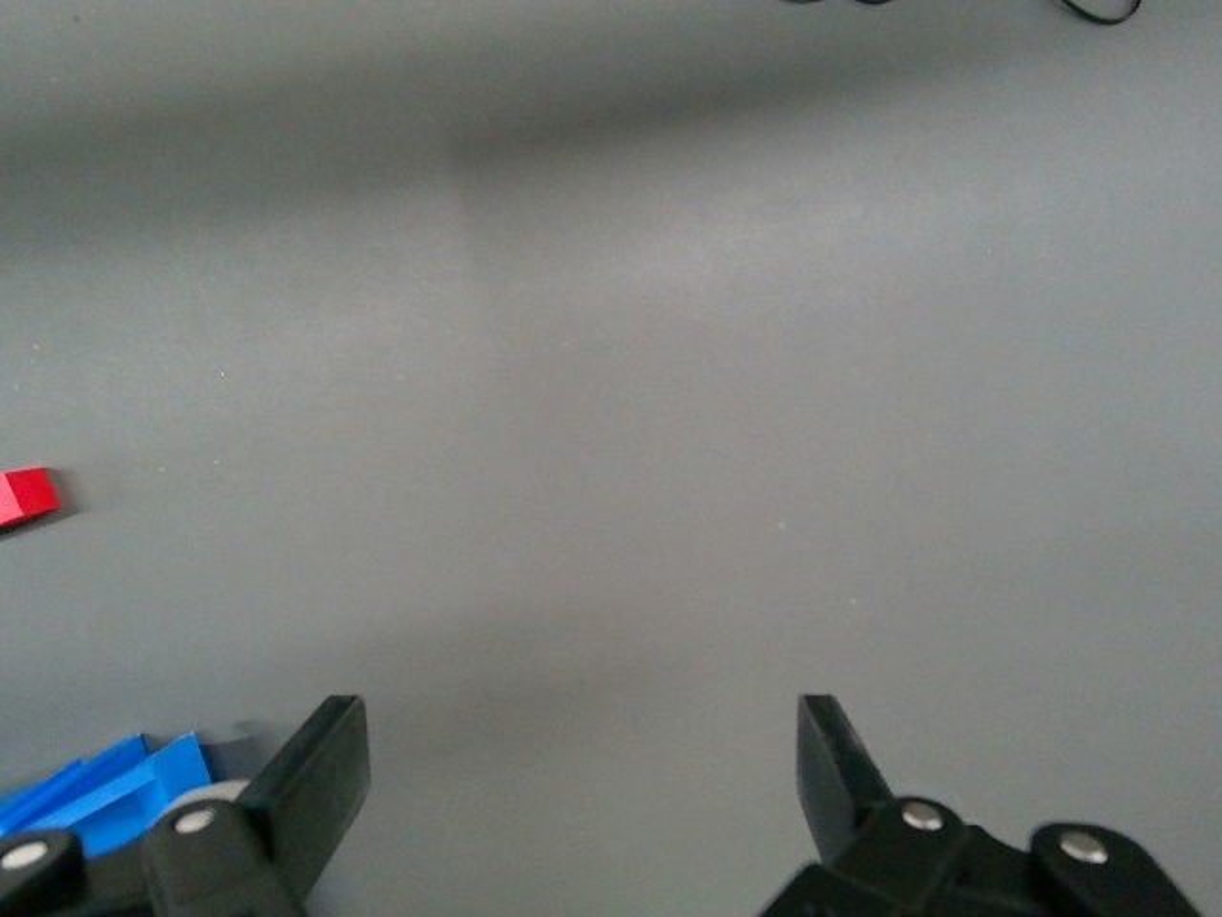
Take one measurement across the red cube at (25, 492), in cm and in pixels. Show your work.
Real size ~ 3.8 cm
Endpoints: (22, 471), (30, 518)
Size in pixels = sqrt((30 - 22)**2 + (518 - 471)**2) = 48 px
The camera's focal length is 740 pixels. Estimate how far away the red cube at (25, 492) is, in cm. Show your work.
Depth = focal length * real size / size in pixels = 740 * 3.8 / 48 = 58.6 cm
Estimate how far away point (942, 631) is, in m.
0.598
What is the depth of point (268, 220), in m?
0.563
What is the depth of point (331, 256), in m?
0.566
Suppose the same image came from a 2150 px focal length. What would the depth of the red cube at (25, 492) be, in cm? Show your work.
Depth = focal length * real size / size in pixels = 2150 * 3.8 / 48 = 170.2 cm
